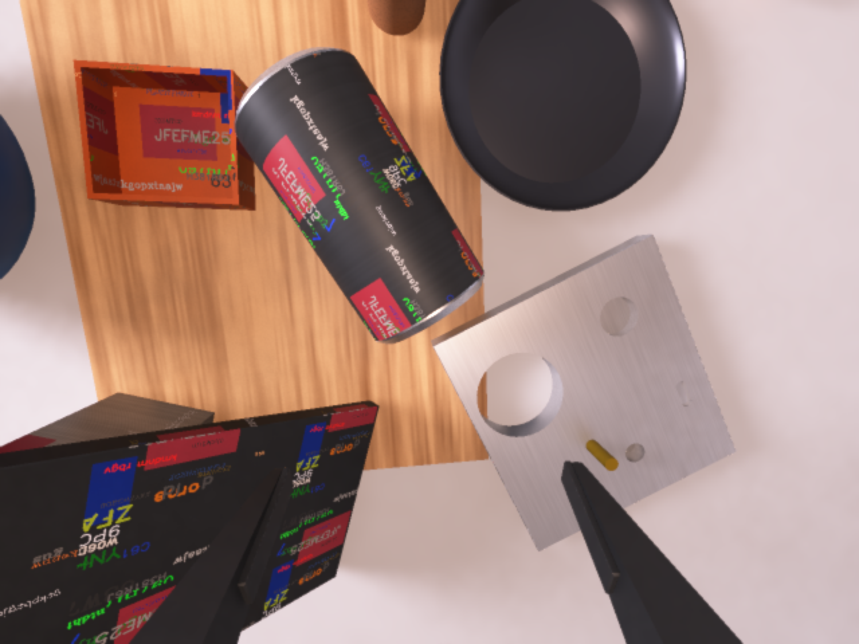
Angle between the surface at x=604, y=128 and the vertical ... 90 deg
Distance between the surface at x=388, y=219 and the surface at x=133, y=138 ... 0.157 m
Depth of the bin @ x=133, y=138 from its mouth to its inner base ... 0.020 m
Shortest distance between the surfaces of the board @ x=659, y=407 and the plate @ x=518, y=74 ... 0.029 m
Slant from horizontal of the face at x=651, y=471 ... 0 deg
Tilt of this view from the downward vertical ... 10 deg
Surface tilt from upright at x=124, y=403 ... 0 deg
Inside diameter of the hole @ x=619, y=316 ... 0.023 m
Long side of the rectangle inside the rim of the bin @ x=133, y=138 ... 0.066 m
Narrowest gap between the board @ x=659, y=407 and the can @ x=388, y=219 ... 0.019 m
